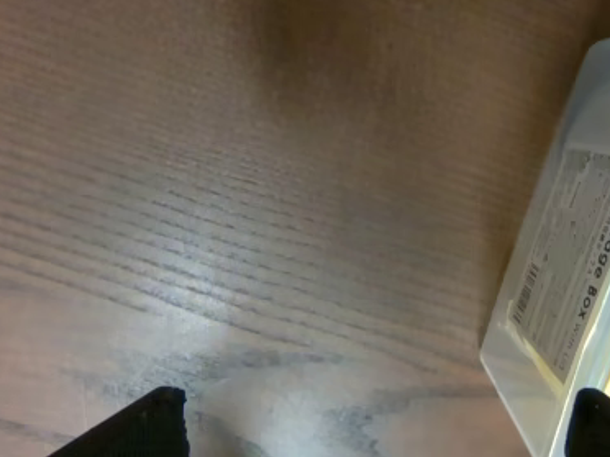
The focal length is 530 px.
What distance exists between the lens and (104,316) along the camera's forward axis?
24.5 centimetres

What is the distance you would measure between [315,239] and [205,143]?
0.205ft

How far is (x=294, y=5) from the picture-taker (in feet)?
0.708

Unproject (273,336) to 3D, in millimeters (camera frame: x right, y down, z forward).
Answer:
(-14, 50, 251)

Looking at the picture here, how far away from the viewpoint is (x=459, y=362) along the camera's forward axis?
259mm

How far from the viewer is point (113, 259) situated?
0.239 metres

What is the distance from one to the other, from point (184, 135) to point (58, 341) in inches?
4.24

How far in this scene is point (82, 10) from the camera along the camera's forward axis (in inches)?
8.43

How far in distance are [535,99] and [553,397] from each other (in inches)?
5.17

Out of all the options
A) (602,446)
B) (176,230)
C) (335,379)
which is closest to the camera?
(602,446)

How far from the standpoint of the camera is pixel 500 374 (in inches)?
8.88

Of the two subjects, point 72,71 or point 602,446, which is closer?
point 602,446

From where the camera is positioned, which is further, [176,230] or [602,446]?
[176,230]

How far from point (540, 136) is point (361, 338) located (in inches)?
4.95

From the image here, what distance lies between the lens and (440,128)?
0.755 ft

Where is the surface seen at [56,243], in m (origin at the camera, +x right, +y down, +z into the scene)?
(-0.103, 0.006, 0.236)

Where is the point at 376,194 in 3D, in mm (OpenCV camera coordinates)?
(32, -15, 236)

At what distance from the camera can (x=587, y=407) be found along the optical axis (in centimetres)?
8.2

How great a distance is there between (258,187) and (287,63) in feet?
0.175

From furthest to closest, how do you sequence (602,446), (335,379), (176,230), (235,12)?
(335,379) > (176,230) > (235,12) > (602,446)

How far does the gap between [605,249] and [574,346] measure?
0.033 meters

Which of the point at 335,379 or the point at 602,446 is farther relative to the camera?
the point at 335,379

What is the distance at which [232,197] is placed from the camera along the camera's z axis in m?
0.234
